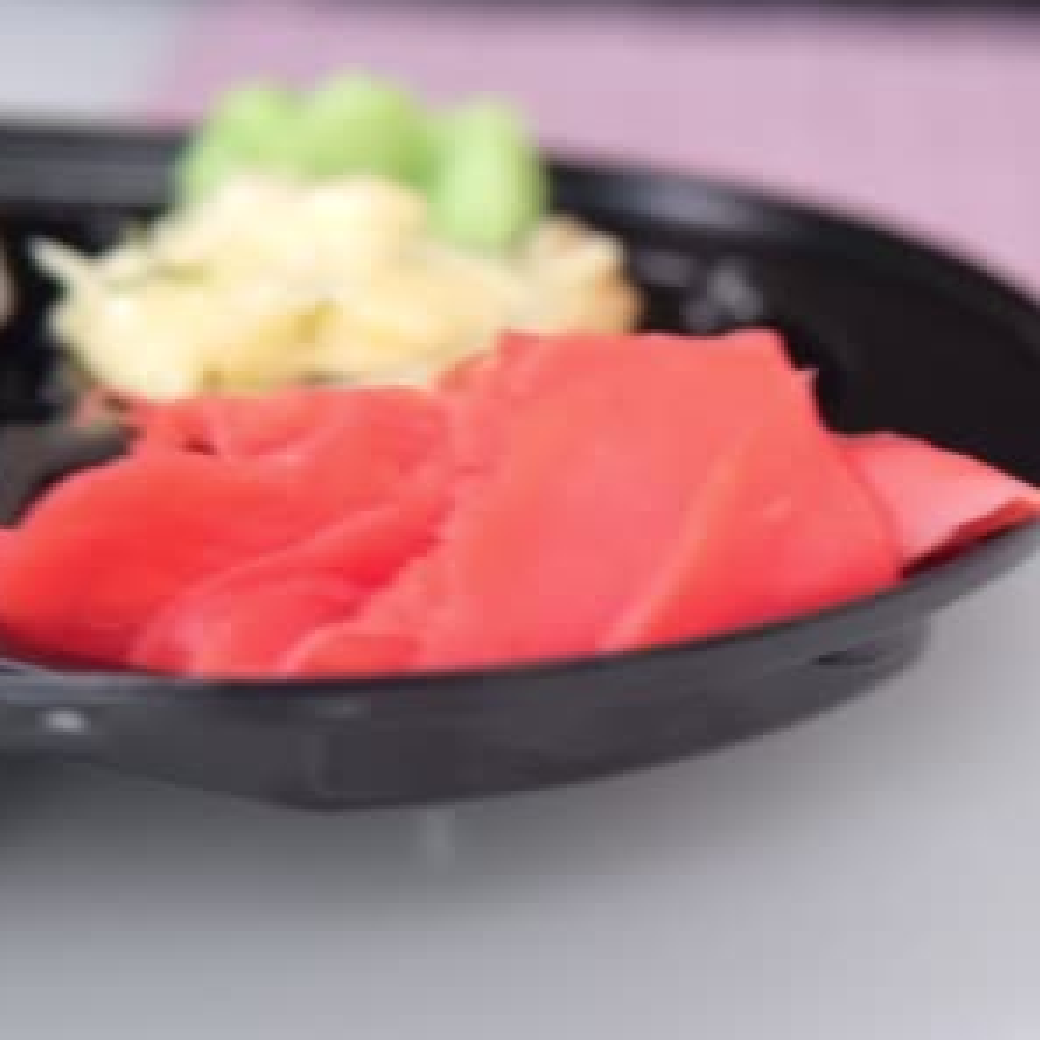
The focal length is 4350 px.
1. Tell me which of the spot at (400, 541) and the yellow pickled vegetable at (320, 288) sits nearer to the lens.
spot at (400, 541)
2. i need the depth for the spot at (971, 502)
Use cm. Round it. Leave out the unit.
35
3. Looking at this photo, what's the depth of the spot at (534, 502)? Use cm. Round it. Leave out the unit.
34
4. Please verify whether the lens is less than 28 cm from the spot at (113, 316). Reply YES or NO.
NO
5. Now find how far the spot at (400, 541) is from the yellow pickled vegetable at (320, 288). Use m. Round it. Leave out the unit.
0.06
